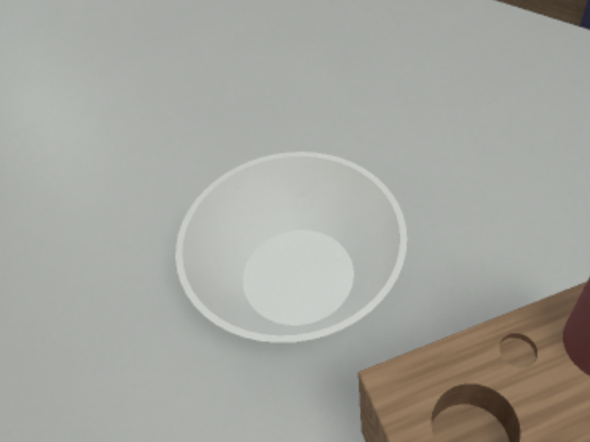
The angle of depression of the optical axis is 52 deg.
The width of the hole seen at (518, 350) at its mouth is 1.3 cm.
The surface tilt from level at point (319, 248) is 0 deg.
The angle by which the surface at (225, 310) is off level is 57 deg.
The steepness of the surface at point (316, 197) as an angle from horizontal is 56 deg.
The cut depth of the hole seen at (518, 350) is 0.4 cm.
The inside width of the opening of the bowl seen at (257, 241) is 9.9 cm.
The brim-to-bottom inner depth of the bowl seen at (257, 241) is 3.3 cm.
